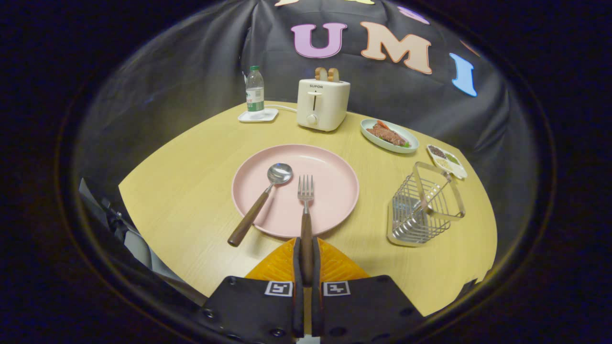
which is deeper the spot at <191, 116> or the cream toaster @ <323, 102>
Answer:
The spot at <191, 116>
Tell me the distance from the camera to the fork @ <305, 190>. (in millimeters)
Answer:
252 mm
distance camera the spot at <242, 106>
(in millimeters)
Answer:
655 mm
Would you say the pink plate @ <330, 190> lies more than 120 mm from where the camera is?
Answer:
Yep
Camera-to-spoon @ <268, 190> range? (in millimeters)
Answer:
229 mm
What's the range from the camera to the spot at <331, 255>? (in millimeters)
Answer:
107 mm
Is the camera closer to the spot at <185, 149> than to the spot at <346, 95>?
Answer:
Yep
